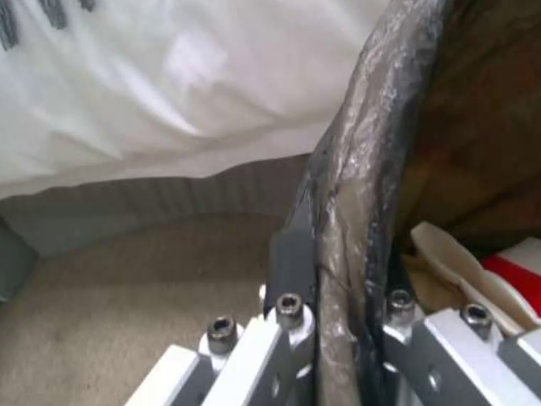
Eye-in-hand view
How much more depth does point (82, 236) have than point (233, 143) in m? Roughly is fine. Tell me briefly.

The extra depth of point (82, 236) over point (233, 143) is 0.32 m.

Distance of point (87, 369) from the lens in m? Roughly is fine. Tell me briefly.

In camera coordinates, point (87, 369) has a depth of 0.61 m.

In terms of depth, which comes first from the camera: point (139, 172) or point (72, 50)? Tell me briefly.

Of point (139, 172) and point (72, 50), the lower depth value goes to point (72, 50).

How far away from the viewer does point (173, 299) sit in m? Roughly is fine. Tell me briefly.

The camera sees point (173, 299) at a depth of 0.65 m.

I'd like the distance from the camera to point (168, 82). I need it in m. Roughly is fine. Tell me briefly.

From where the picture was taken, point (168, 82) is about 0.37 m away.

Say how far point (72, 50) is from point (233, 143). I need it in m. Roughly is fine. Tell me briefly.

As the crow flies, point (72, 50) to point (233, 143) is 0.18 m.

